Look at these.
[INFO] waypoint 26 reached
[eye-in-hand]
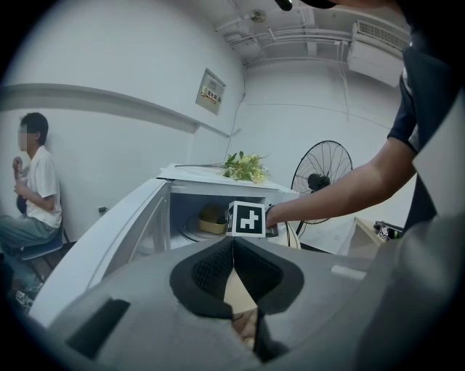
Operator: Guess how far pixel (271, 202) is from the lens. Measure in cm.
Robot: 37.0 centimetres.
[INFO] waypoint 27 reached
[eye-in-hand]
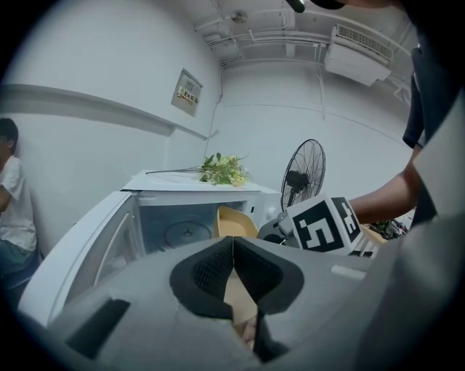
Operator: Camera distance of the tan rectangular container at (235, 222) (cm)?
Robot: 30.9 centimetres.
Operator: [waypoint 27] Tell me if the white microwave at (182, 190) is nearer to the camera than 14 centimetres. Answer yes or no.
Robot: No.
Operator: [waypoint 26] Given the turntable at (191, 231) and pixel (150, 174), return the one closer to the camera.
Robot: The turntable at (191, 231).
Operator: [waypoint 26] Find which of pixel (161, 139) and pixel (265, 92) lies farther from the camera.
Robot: Pixel (265, 92).
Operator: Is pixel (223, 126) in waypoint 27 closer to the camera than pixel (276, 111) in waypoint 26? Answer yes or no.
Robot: No.
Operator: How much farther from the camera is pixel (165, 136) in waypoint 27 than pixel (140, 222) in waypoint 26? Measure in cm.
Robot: 115.7 centimetres.
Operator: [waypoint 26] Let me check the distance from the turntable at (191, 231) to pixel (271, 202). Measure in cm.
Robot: 30.6 centimetres.
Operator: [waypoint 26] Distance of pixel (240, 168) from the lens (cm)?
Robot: 38.8 centimetres.
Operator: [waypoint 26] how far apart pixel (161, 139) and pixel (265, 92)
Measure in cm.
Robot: 187.7 centimetres.
